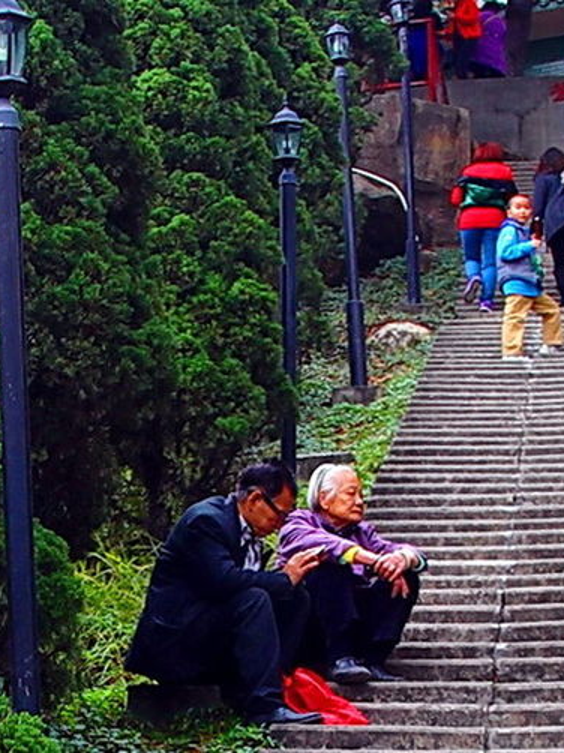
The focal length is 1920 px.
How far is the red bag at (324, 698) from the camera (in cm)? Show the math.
Edges: (298, 668), (363, 725)
Real size ≈ 39.2 cm
Size in pixels = √((363 - 298)² + (725 - 668)²) = 86 px
Depth = focal length × real size / size in pixels = 1920 × 39.2 / 86 = 875.2 cm
